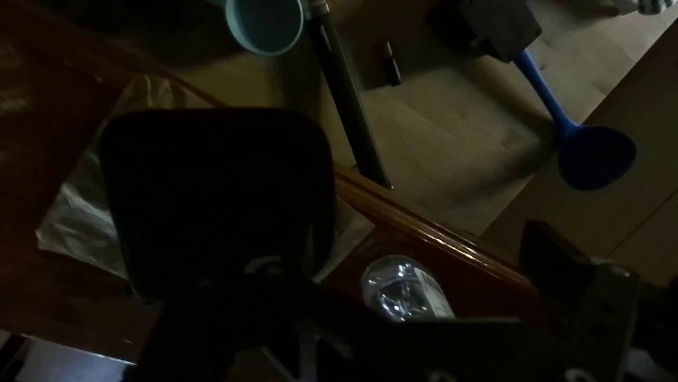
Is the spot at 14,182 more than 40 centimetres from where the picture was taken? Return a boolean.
False
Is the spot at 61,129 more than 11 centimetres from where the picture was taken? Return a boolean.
True
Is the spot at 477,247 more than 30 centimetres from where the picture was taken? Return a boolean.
True
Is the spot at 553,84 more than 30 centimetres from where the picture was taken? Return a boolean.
True
